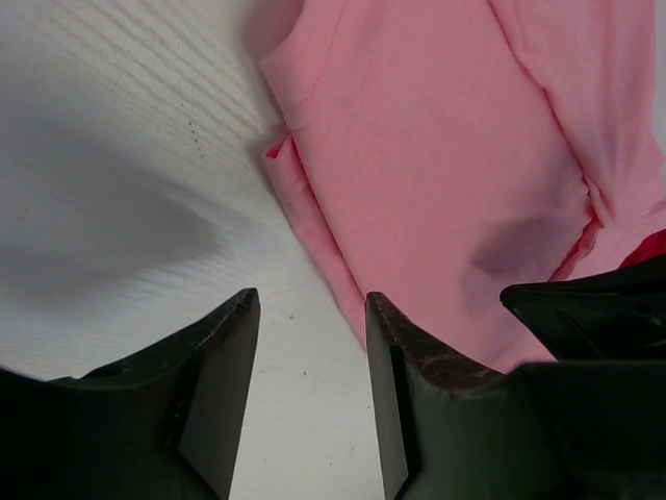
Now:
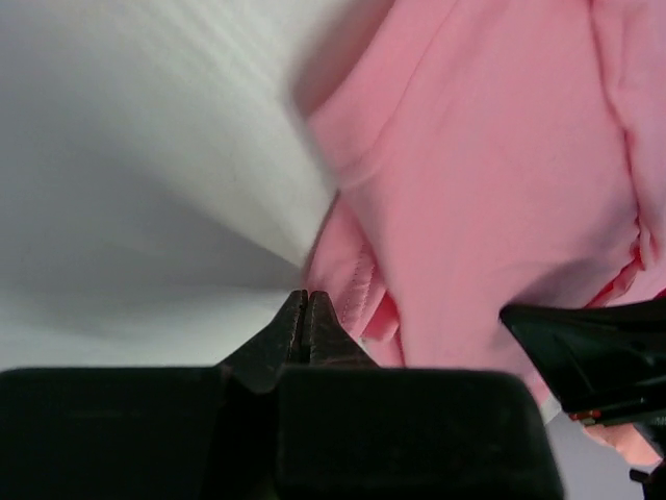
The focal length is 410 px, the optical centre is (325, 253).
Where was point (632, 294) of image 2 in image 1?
[600, 253]
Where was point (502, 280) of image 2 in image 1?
[464, 241]
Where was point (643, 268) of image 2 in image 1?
[601, 225]
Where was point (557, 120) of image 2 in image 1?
[476, 81]
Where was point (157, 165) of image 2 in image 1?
[127, 134]
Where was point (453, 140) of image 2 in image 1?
[384, 103]
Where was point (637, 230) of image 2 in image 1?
[586, 188]
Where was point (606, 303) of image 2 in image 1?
[576, 264]
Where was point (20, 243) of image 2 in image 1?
[17, 208]
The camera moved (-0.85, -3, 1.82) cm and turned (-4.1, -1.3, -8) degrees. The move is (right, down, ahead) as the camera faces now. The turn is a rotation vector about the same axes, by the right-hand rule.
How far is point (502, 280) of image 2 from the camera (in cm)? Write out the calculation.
Same point in image 1: (464, 241)
Lens distortion: small
Without the rotation = (464, 241) rotated by (4.1, 1.3, 8) degrees = (477, 232)
Disparity in y = 232 - 280 = -48 px
Pixels from centre = 232 - 253 = -21 px
Depth = (focal length * move down - pixels from centre * move ahead) / disparity = (410 * (-3) - (-21) * 1.82) / (-48) = (-1230 - (-38.22)) / (-48) = -1191.78 / (-48) = 24.8 cm
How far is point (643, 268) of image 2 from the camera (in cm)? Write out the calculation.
Same point in image 1: (601, 225)
Lens distortion: small
Without the rotation = (601, 225) rotated by (4.1, 1.3, 8) degrees = (619, 235)
Disparity in y = 235 - 268 = -33 px
Pixels from centre = 235 - 253 = -18 px
Depth = (focal length * move down - pixels from centre * move ahead) / disparity = (410 * (-3) - (-18) * 1.82) / (-33) = (-1230 - (-32.76)) / (-33) = -1197.24 / (-33) = 36.3 cm
